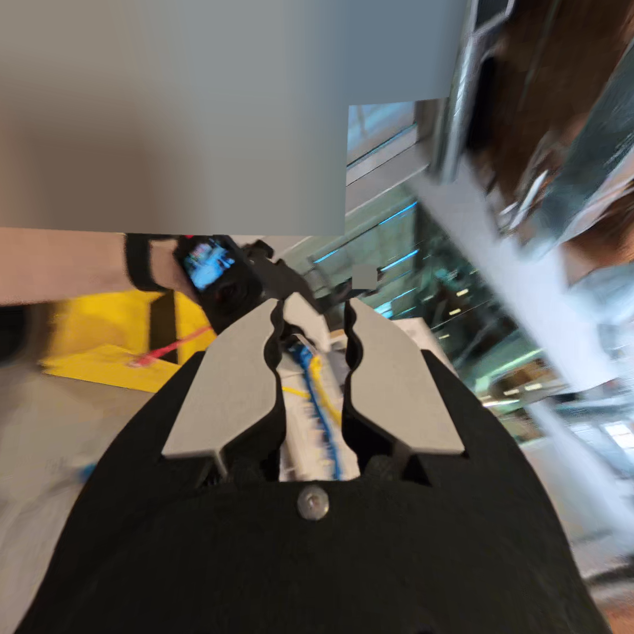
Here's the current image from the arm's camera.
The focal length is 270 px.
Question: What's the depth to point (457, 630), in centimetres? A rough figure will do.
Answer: 4cm

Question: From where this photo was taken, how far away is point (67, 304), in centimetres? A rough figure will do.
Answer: 35cm

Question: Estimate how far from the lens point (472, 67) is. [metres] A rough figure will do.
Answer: 2.17m

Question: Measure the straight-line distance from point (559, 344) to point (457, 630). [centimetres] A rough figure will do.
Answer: 319cm

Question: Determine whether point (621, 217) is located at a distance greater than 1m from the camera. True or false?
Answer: True

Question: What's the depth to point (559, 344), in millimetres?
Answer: 2380mm

